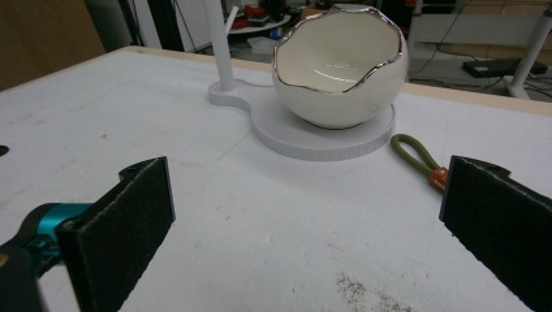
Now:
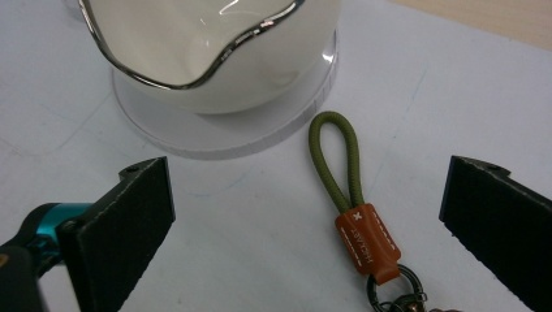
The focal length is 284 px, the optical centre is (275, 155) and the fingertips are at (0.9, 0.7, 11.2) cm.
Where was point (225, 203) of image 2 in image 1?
[347, 180]
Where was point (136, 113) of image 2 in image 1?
[275, 136]
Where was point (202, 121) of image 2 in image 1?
[315, 135]
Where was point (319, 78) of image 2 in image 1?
[388, 120]
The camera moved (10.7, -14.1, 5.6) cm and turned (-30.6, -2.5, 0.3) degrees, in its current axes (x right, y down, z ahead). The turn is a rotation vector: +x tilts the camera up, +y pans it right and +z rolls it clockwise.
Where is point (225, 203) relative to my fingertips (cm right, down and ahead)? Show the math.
Match in image 1: (347, 180)
Lens distortion: small
Corrected for the turn = (347, 180) rotated by (30.6, 2.5, -0.3) degrees = (369, 18)
Parallax in y = 18 - 203 = -185 px
Pixels from centre = 18 - 155 = -137 px
Depth = (focal length * move down - pixels from centre * move ahead) / parallax = (284 * (-14.1) - (-137) * 5.6) / (-185) = (-4004.4 - (-767.2)) / (-185) = -3237.2 / (-185) = 17.5 cm
Right of the camera = (x - centre x) * depth / focal length = (225 - 275) * 17.5 / 284 = -3.1 cm
Down from the camera = (y - centre y) * depth / focal length = (203 - 155) * 17.5 / 284 = 3.0 cm
From the fingertips = (right, down, depth) - fingertips = (-3.1, 3.0, 17.5) - (0.9, 0.7, 11.2) = (-4.0, 2.3, 6.3) cm
Between the fingers? no
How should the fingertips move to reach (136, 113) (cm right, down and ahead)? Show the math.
Match in image 1: (275, 136)
Lens distortion: small
Corrected for the turn = (275, 136) rotated by (30.6, 2.5, -0.3) degrees = (288, -40)
Parallax in y = -40 - 113 = -153 px
Pixels from centre = -40 - 155 = -195 px
Depth = (focal length * move down - pixels from centre * move ahead) / parallax = (284 * (-14.1) - (-195) * 5.6) / (-153) = (-4004.4 - (-1092)) / (-153) = -2912.4 / (-153) = 19.0 cm
Right of the camera = (x - centre x) * depth / focal length = (136 - 275) * 19.0 / 284 = -9.3 cm
Down from the camera = (y - centre y) * depth / focal length = (113 - 155) * 19.0 / 284 = -2.8 cm
From the fingertips = (right, down, depth) - fingertips = (-9.3, -2.8, 19.0) - (0.9, 0.7, 11.2) = (-10.2, -3.5, 7.8) cm
Between the fingers? no
